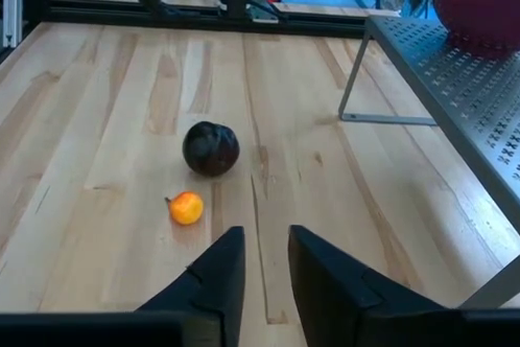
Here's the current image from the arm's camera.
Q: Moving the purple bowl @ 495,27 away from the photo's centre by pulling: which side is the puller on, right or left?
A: Right
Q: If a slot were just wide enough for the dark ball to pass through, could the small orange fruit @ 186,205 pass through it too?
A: Yes
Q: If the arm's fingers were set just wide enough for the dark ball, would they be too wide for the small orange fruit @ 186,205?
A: Yes
